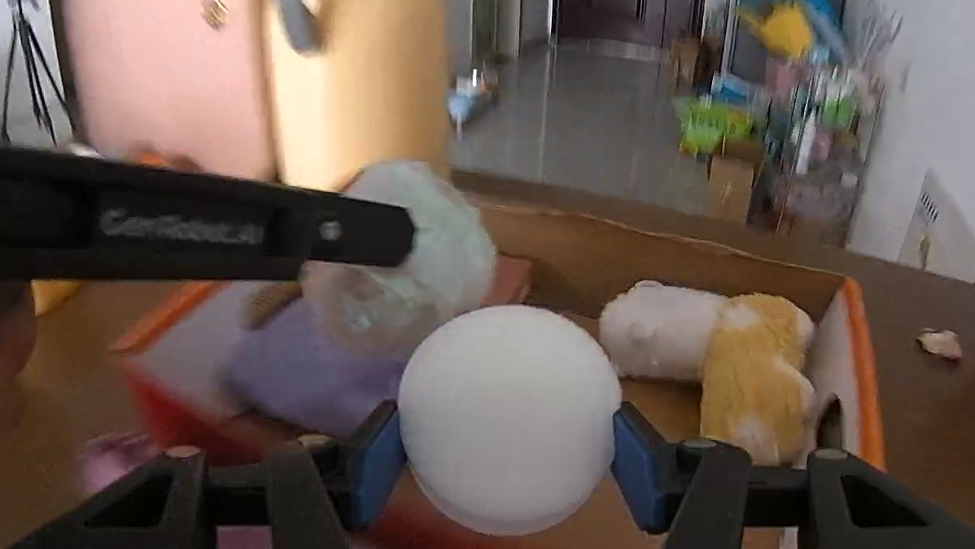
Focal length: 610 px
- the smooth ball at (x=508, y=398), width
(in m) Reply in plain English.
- The real width of the smooth ball at (x=508, y=398) is roughly 0.044 m.
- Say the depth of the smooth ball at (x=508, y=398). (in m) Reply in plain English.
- Measured from the camera, the smooth ball at (x=508, y=398) is 0.120 m away.
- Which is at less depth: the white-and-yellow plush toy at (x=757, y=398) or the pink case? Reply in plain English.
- In the comparison between the white-and-yellow plush toy at (x=757, y=398) and the pink case, the closer to the camera is the white-and-yellow plush toy.
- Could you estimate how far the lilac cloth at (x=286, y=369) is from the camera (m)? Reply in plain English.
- The depth of the lilac cloth at (x=286, y=369) is 0.293 m.
